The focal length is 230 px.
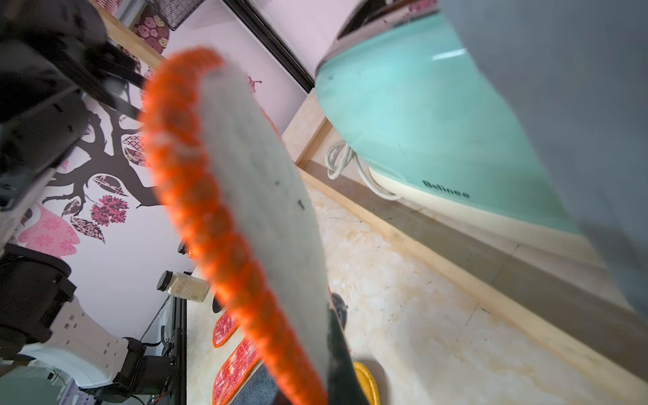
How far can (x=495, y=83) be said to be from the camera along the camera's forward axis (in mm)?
101

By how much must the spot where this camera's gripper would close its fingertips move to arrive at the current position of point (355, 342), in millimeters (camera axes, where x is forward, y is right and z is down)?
(165, 45, 107)

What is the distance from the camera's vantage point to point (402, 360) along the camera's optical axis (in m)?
0.220

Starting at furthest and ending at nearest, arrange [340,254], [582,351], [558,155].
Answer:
[340,254], [582,351], [558,155]

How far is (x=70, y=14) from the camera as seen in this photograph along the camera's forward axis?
0.332 feet

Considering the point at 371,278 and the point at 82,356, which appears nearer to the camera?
the point at 371,278

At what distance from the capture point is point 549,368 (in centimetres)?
15.8

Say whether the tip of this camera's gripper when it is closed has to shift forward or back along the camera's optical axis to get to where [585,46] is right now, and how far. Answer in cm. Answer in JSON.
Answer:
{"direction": "back", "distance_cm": 1.8}

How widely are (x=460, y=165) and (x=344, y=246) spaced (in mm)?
206

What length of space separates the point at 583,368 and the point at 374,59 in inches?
8.76

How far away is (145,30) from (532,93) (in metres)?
0.766

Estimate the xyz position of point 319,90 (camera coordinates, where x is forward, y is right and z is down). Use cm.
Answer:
(21.2, 0.4, -9.1)

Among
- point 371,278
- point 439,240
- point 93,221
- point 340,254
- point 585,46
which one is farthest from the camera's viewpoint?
point 93,221

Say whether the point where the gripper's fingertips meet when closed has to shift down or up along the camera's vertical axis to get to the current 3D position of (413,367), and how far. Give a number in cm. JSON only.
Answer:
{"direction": "down", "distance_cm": 10.0}

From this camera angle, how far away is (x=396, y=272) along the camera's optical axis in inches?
10.40

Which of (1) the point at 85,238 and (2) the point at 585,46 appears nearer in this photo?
(2) the point at 585,46

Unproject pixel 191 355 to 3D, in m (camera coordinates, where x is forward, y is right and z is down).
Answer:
(0.496, -0.272, 0.329)

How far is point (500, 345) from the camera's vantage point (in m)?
0.179

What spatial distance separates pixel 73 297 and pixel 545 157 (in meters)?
0.536

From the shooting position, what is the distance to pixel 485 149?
0.442 feet

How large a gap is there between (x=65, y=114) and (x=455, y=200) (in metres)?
0.318

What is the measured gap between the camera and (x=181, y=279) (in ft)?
1.801

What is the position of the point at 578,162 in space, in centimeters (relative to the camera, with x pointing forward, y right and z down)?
(10.5, 12.2, -1.4)

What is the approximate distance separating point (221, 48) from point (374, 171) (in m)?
0.595

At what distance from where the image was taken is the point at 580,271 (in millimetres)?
168

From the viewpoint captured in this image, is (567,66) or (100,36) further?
(100,36)

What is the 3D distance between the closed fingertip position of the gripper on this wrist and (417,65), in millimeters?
129
